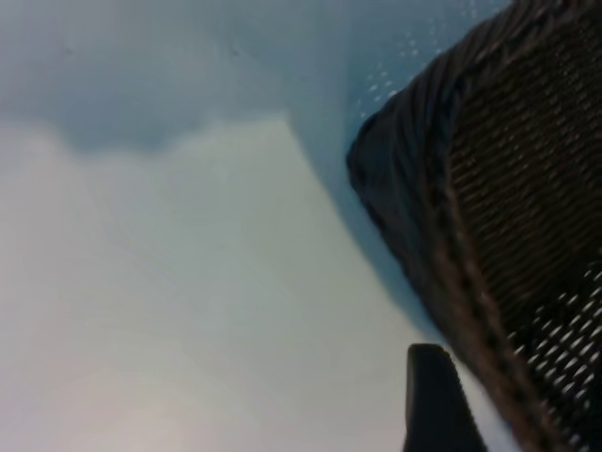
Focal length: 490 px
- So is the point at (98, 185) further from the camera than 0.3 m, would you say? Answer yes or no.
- No.
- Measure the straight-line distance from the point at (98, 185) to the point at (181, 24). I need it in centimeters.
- Around 7.6 cm.
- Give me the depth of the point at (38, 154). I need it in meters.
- Around 0.192 m.
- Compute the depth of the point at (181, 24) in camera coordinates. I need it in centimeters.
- Around 20.8 cm.
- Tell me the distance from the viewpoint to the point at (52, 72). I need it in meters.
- Around 0.191 m.
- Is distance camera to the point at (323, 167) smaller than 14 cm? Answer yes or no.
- No.
